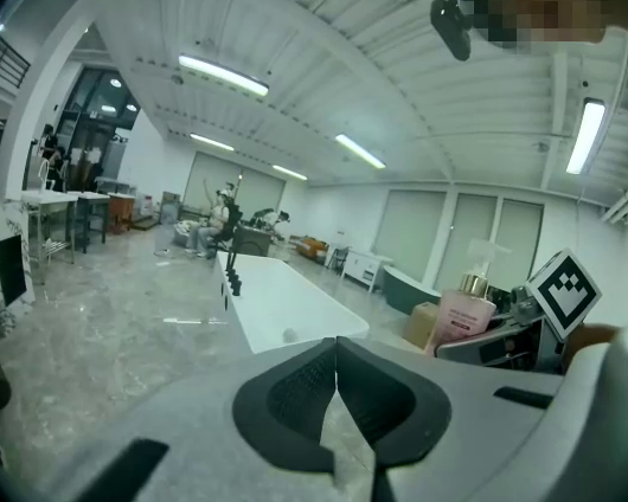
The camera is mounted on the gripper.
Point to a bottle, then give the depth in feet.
<463, 316>, 0.5 feet
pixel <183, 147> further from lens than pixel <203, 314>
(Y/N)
Y
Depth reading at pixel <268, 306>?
6.1 feet
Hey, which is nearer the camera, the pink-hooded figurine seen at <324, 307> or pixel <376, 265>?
I'd need a view that shows the pink-hooded figurine, and this one doesn't.
